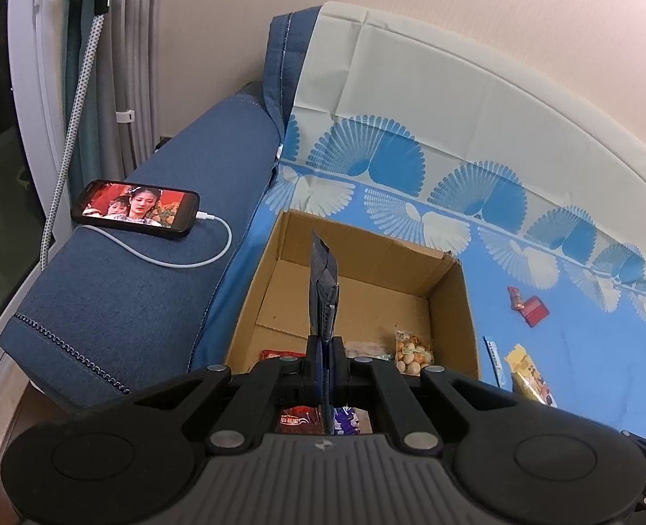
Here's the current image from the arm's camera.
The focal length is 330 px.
Judging by eye, the phone at (135, 208) is 13.2 inches from the camera.
The brown cardboard box at (379, 250) appears at a camera distance of 19.0 inches.
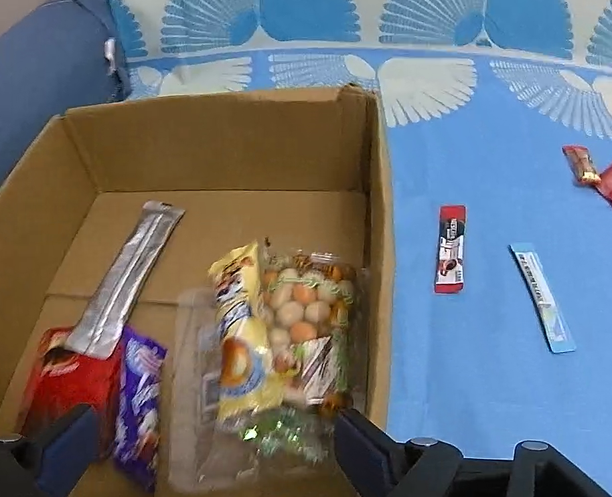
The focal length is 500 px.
Judging by eye, the blue fan-print sheet at (556, 418) is 11.9 inches from the camera.
The spot at pixel (256, 495) appears at a camera distance of 10.3 inches.
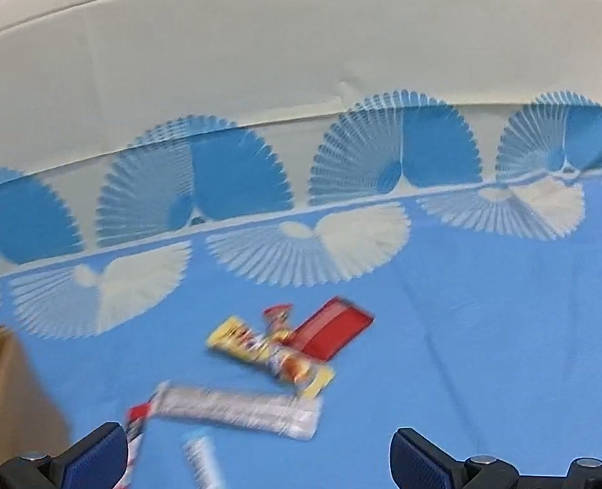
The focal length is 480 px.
Judging by eye, the yellow bar at (271, 358) is 16.7 inches from the camera.
The silver bar at (239, 406) appears at a camera distance of 15.6 inches.
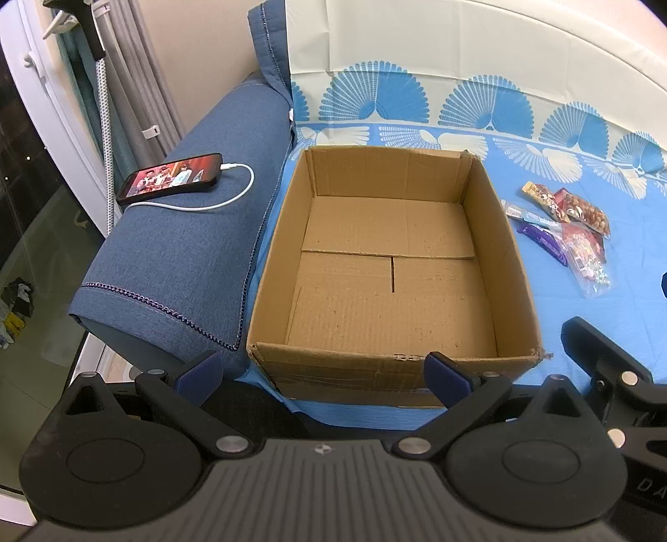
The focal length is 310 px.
Judging by eye, the blue sofa armrest at (175, 259) is 12.5 inches from the camera.
The phone at (171, 179) appears at a camera distance of 14.6 inches.
